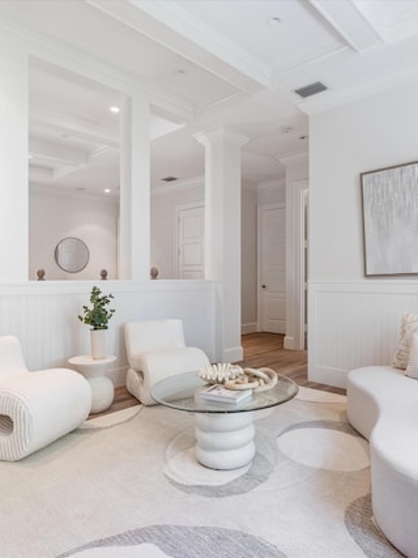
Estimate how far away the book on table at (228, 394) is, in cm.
210.1
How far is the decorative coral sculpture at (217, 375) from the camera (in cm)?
228.3
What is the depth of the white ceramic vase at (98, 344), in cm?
318.0
